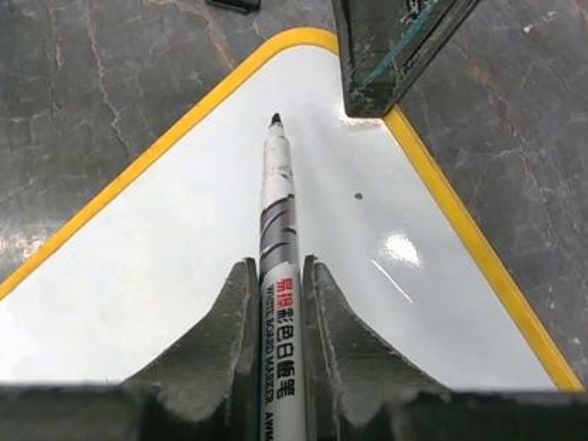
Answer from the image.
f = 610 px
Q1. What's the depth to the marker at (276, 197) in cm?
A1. About 16.4 cm.

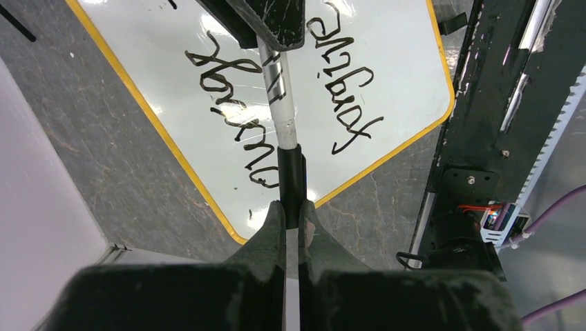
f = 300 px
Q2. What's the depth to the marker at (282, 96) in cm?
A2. About 11.5 cm.

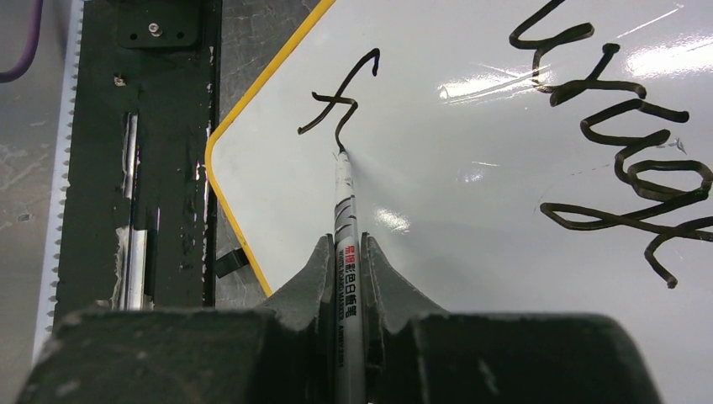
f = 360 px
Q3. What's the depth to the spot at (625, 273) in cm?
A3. About 13.1 cm.

